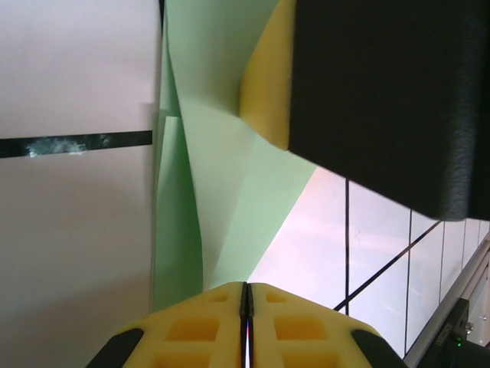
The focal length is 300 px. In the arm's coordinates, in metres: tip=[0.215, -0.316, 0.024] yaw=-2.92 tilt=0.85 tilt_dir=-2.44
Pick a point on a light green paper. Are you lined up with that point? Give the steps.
Light green paper: at (213, 34)
Where the gripper would land, going straight down: (215, 281)
Offset right in the image: about -0.001 m
Offset up in the image: about 0.082 m
Image right, in the arm's axes = (cos(yaw), sin(yaw)) = (cos(-2.92), sin(-2.92)) = (-0.976, -0.220)
Image up, in the arm's axes = (-sin(yaw), cos(yaw)) = (0.220, -0.976)
Move = offset right * image right + offset up * image up = -0.001 * (-0.976, -0.220) + 0.082 * (0.220, -0.976) = (0.019, -0.080) m
Target = tip + move = (0.215, -0.316) + (0.019, -0.080) = (0.234, -0.396) m
Distance to move = sqrt(0.019^2 + (-0.080)^2) = 0.082 m
Lined up (within 0.02 m)? 0.082 >= 0.02, so no
